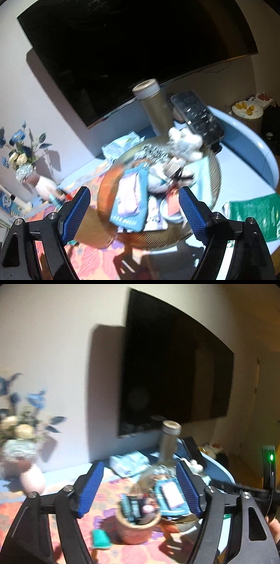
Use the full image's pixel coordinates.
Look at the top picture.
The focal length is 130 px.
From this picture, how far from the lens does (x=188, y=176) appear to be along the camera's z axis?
0.200m

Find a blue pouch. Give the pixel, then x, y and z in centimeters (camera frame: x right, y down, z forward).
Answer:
(132,198), at (-1.3, 10.3, 22.0)

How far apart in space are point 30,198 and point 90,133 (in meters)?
0.613

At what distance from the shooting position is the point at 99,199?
276 mm

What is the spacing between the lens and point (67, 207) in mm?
76

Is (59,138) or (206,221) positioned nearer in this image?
(206,221)

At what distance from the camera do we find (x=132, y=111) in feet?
1.725

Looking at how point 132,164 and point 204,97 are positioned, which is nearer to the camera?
point 132,164

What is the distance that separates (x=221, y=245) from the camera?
43 millimetres

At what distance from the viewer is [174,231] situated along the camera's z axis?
19.2 cm

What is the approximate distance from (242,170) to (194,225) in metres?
0.258

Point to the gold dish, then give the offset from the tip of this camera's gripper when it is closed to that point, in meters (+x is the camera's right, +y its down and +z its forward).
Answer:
(213, 176), offset (0.126, 0.008, 0.063)

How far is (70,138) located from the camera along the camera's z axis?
19.69 inches

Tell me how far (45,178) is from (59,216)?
1.722 ft

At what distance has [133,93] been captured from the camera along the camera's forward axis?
1.273ft

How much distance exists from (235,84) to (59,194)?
0.918 m

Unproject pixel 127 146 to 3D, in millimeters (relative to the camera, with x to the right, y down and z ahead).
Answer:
(-42, 20, 432)

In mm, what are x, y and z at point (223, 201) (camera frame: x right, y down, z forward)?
(175, 119, 212)

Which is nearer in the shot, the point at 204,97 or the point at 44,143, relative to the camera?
the point at 44,143
